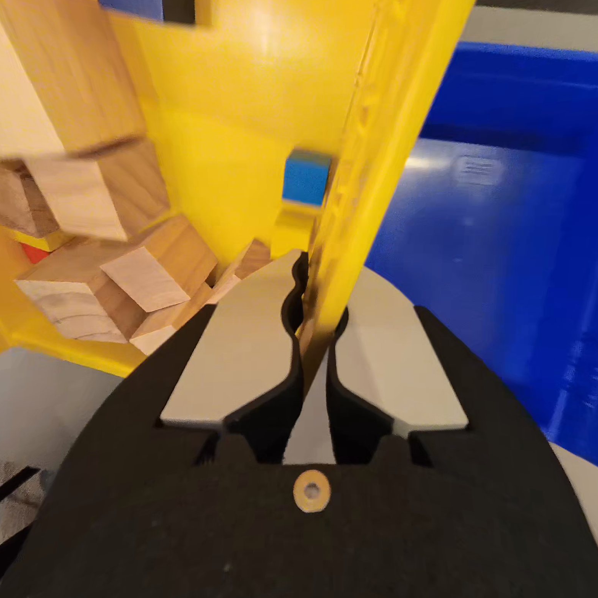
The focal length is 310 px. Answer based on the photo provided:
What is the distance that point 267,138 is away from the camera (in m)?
0.15

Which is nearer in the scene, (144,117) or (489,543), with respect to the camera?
(489,543)

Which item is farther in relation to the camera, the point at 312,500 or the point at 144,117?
the point at 144,117

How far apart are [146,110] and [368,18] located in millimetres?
113

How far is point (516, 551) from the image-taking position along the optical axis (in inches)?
1.74

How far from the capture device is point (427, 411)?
66 millimetres

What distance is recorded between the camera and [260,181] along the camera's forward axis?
165mm

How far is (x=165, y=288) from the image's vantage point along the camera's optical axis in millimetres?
177

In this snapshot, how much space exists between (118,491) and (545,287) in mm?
369

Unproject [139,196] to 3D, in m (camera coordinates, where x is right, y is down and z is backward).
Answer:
(-0.082, -0.055, -0.162)

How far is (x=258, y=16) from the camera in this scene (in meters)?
0.12

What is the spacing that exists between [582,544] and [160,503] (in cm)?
6.5

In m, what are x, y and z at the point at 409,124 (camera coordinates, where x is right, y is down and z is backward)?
(0.022, -0.035, -0.058)

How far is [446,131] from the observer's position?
0.28 metres

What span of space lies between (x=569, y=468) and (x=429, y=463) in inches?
16.34

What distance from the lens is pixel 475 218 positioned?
292mm

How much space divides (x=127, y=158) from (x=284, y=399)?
5.69 inches

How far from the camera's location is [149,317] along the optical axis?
189 mm

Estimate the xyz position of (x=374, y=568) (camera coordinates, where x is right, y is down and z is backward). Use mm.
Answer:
(11, 36, -44)
